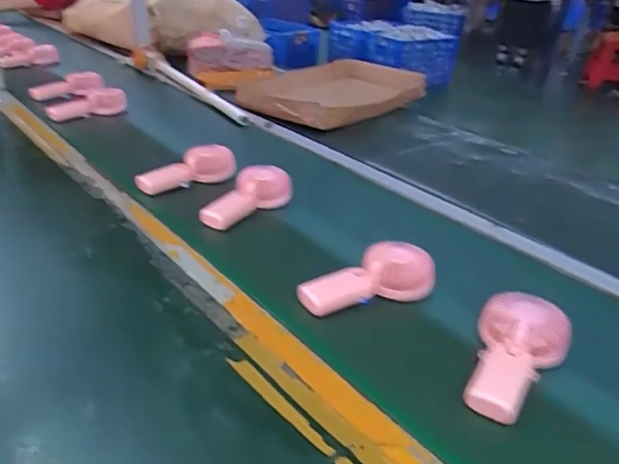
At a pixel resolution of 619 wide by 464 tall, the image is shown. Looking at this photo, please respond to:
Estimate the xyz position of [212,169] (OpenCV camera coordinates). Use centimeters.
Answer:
(-17.7, -11.3, 95.8)

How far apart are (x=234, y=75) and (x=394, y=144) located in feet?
1.725

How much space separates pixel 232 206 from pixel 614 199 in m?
0.691

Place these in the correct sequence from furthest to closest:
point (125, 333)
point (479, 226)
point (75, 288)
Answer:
point (479, 226)
point (75, 288)
point (125, 333)

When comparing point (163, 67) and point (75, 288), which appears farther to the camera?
point (163, 67)

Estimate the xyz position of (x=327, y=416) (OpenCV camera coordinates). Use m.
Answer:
(0.017, 0.177, 0.518)

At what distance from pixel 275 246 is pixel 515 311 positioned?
0.368 meters

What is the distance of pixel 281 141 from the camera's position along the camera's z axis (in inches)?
46.21

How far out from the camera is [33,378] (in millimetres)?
537

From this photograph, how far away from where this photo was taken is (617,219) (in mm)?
985

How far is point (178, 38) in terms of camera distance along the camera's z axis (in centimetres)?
163.4

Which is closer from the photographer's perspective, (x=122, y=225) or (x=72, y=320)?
(x=72, y=320)

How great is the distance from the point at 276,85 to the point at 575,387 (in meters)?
1.157

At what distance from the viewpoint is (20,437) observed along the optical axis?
18.55 inches

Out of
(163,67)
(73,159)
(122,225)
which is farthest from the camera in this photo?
(163,67)

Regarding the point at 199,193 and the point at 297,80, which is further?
the point at 297,80

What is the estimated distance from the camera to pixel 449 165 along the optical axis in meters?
1.159

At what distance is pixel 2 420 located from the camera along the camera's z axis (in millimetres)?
487

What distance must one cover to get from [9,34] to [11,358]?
145.0 centimetres

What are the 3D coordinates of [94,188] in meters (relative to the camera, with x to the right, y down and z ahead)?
(-0.372, -0.076, 0.896)

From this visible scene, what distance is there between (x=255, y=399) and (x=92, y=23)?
1712mm

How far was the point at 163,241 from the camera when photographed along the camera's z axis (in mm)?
767

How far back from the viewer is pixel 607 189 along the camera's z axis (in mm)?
1044
